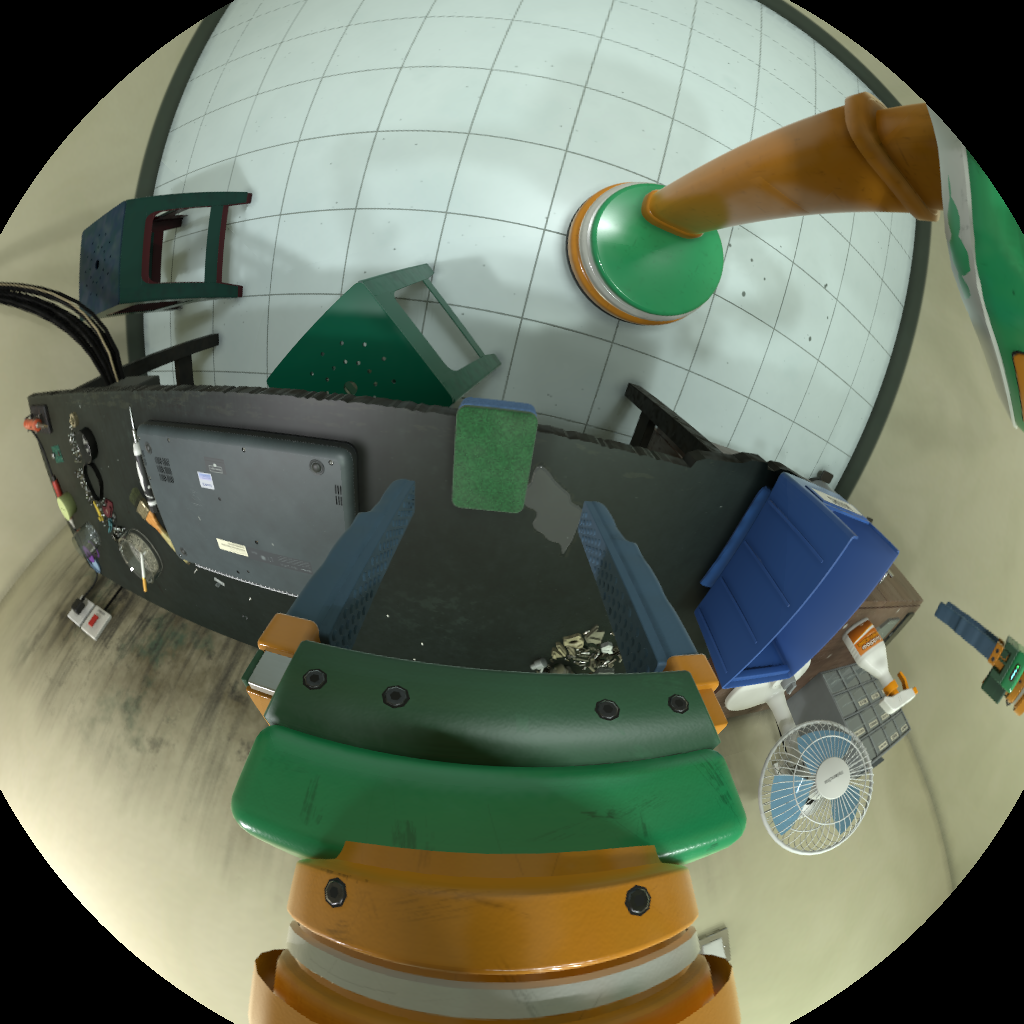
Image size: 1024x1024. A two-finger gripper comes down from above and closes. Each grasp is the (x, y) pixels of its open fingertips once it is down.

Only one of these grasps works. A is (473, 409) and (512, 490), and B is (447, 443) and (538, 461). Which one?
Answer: B

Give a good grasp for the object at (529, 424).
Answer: [[446, 447], [541, 457]]

